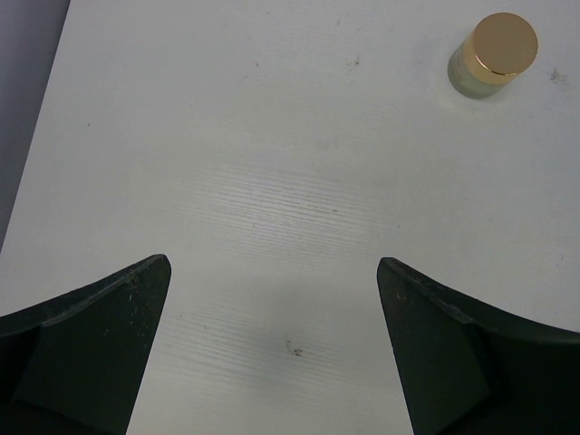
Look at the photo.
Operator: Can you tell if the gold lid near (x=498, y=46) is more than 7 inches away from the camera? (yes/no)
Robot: Yes.
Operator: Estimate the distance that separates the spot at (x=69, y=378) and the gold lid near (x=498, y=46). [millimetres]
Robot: The estimated distance from the gold lid near (x=498, y=46) to the spot at (x=69, y=378) is 355 millimetres.
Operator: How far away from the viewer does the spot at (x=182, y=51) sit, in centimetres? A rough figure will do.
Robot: From the lens, the spot at (x=182, y=51) is about 34 centimetres away.
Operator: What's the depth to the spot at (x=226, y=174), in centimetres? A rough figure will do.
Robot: The range from the camera to the spot at (x=226, y=174) is 32 centimetres.
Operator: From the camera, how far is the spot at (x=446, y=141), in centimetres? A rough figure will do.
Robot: The depth of the spot at (x=446, y=141) is 33 centimetres.
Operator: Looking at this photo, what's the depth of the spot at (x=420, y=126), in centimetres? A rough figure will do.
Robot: The spot at (x=420, y=126) lies at roughly 33 centimetres from the camera.
